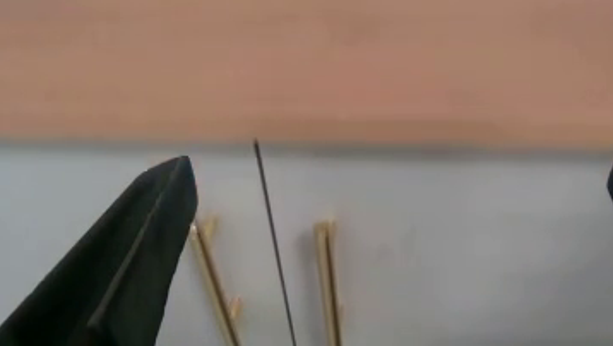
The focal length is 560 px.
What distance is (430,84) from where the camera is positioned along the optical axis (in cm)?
31.6

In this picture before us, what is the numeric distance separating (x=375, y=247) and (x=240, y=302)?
12.4 centimetres

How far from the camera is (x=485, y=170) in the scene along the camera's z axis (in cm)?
30.2

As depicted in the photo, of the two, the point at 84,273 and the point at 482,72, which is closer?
the point at 84,273

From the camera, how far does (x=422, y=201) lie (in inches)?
12.83

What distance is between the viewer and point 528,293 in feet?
1.266

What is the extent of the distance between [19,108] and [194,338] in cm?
23.9

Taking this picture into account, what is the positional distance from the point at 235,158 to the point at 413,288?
165 mm

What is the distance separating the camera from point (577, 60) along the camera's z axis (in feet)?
1.075

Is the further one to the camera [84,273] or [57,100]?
[57,100]

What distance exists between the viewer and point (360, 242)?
0.360m

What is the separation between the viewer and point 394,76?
12.79 inches

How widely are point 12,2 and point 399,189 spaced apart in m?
0.322

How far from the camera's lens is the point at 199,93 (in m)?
0.323

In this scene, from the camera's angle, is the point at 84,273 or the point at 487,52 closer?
the point at 84,273

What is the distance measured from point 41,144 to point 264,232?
135mm

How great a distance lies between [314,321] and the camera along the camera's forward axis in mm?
440

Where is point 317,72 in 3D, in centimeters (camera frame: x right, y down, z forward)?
(0.7, -5.9, 33.3)

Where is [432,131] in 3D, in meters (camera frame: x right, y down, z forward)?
(0.064, -0.022, 0.282)

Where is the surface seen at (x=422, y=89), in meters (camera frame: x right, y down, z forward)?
(0.065, -0.047, 0.312)

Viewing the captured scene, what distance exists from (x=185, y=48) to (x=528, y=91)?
211 millimetres
